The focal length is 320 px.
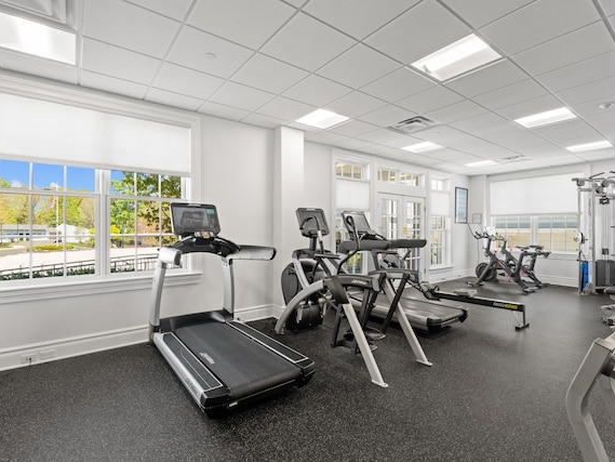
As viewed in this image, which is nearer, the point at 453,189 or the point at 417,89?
the point at 417,89

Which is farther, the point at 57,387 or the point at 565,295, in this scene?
the point at 565,295

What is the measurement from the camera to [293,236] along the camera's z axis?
15.8 feet

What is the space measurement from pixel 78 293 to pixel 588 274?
29.1ft

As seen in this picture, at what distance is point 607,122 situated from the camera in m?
4.51

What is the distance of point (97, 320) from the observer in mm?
3430

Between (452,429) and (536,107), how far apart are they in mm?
3808

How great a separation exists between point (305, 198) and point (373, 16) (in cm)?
317

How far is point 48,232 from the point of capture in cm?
328

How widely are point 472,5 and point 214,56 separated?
2.03m

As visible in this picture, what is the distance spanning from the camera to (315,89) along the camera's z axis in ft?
11.4

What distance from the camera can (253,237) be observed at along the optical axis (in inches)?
183

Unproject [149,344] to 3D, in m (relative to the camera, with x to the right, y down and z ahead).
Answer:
(-1.73, 1.24, 3.46)

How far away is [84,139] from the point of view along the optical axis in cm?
339

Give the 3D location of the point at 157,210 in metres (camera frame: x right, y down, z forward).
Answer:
(-1.87, -0.25, 3.94)

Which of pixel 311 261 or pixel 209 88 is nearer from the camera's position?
pixel 209 88

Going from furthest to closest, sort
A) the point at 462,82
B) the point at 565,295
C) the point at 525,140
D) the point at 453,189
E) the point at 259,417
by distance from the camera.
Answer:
the point at 453,189 > the point at 565,295 > the point at 525,140 > the point at 462,82 > the point at 259,417

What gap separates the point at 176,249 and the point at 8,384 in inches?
68.8

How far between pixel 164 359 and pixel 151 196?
193 centimetres

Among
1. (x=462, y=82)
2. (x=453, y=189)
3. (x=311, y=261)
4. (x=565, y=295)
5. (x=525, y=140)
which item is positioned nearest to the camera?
(x=462, y=82)

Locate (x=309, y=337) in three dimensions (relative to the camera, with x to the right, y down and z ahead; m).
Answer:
(0.02, 1.29, 3.90)

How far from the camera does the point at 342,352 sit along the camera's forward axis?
3.42 metres

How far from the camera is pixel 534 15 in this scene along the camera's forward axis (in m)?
2.30
